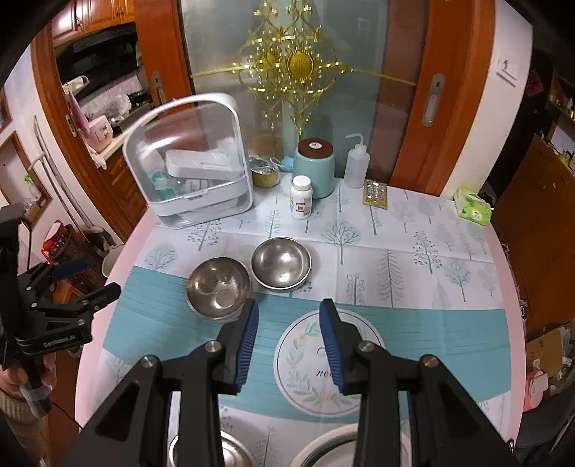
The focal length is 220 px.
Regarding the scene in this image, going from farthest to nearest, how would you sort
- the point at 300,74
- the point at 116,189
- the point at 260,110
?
the point at 116,189
the point at 260,110
the point at 300,74

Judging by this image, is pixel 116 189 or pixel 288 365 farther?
pixel 116 189

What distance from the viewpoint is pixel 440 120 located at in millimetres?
407

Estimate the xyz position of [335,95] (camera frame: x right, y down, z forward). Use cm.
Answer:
(12.0, -38.6, 45.3)

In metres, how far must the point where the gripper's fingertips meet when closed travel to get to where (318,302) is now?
0.29

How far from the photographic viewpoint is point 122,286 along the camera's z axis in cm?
42.1

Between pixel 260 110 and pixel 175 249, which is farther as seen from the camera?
pixel 260 110

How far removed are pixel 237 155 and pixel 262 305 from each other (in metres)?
0.31

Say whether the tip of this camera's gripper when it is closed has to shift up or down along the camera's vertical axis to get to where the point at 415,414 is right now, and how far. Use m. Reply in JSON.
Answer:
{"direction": "down", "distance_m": 0.024}

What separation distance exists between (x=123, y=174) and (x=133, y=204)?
0.771ft

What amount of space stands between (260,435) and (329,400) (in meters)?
0.13

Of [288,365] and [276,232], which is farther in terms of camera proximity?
[276,232]

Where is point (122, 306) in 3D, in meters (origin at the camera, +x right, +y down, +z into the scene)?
(-0.387, 0.138, 0.392)

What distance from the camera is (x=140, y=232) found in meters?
0.52

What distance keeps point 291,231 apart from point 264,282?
0.528 feet

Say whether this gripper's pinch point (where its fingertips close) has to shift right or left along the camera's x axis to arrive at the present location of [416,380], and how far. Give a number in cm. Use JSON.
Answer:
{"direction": "right", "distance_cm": 4.8}

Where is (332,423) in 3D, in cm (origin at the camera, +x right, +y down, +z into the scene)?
(7.3, 29.3, 27.4)

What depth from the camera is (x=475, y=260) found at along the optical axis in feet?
1.45

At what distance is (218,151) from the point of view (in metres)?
0.45

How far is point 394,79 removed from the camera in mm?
380

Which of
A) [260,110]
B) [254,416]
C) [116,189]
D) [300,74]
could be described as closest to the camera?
[254,416]

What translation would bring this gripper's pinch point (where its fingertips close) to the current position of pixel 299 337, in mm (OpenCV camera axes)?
(19, 123, 239)

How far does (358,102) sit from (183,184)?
474mm

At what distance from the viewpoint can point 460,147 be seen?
436 mm

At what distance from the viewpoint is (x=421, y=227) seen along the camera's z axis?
508 millimetres

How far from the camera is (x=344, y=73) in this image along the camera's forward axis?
0.40 meters

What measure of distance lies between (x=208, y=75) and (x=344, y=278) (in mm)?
621
